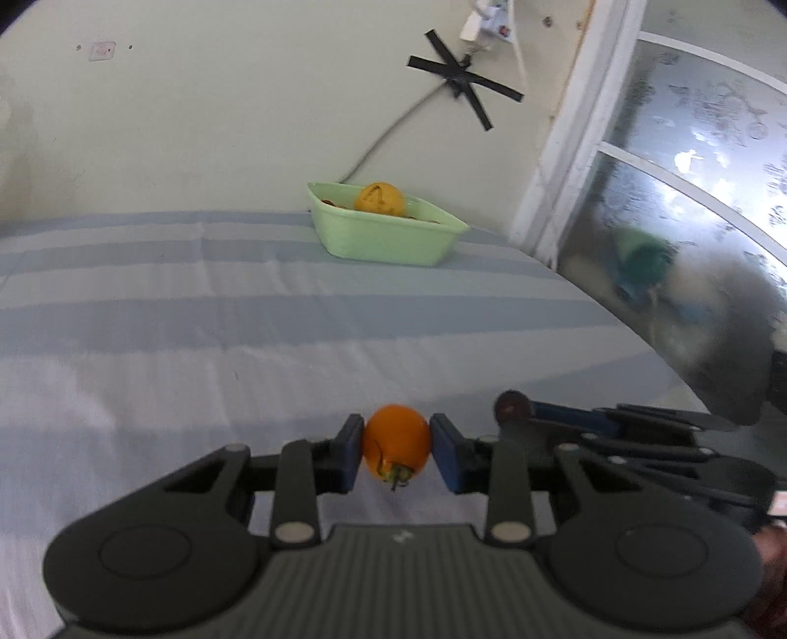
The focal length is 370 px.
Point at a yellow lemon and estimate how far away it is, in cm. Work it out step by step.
Position in the image: (383, 198)
Endpoints: (358, 194), (404, 201)
Apparent size = sqrt((404 - 358)^2 + (201 - 194)^2) = 47 px
Physical size ≈ 5.9 cm
Distance from the camera = focal length * physical size / apparent size = 370 * 5.9 / 47 = 46.4 cm
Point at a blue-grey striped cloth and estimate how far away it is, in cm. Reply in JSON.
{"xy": [157, 340], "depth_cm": 19.6}
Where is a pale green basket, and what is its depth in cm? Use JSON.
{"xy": [348, 234], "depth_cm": 34.7}
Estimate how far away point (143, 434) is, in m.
0.144
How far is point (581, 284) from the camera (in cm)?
67.3
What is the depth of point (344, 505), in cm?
15.5
